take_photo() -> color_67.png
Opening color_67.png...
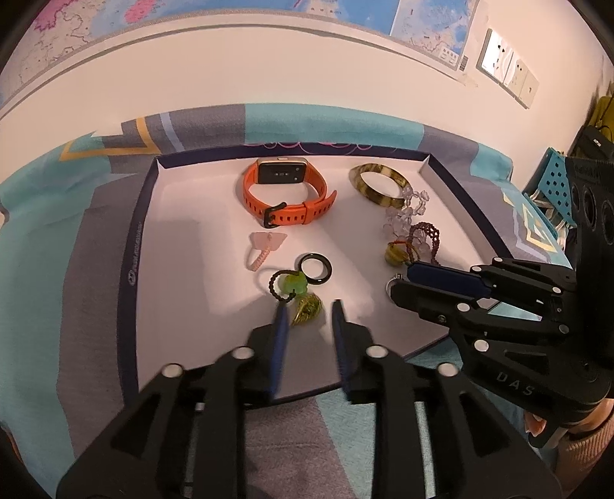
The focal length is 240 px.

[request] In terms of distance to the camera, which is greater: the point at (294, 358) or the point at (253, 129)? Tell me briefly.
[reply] The point at (253, 129), by depth.
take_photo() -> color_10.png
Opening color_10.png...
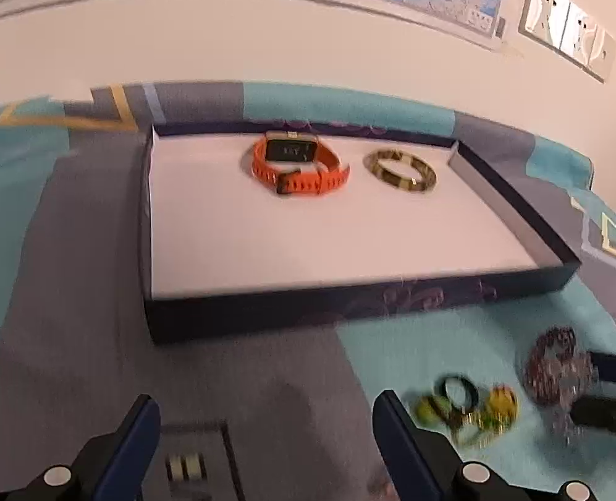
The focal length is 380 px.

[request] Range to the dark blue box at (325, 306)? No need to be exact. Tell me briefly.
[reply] 7 inches, roughly.
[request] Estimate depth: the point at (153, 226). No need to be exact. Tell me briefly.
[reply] Depth: 8 inches.
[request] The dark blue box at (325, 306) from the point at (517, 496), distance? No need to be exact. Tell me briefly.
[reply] Looks like 5 inches.
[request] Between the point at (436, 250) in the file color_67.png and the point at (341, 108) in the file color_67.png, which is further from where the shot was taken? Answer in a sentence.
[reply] The point at (341, 108) in the file color_67.png is the more distant one.
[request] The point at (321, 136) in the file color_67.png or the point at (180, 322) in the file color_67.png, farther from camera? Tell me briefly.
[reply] The point at (321, 136) in the file color_67.png.
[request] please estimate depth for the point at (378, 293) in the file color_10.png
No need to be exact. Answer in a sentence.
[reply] The point at (378, 293) in the file color_10.png sits about 7 inches away.
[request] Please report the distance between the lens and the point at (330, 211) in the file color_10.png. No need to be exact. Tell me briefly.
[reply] About 10 inches from the camera.
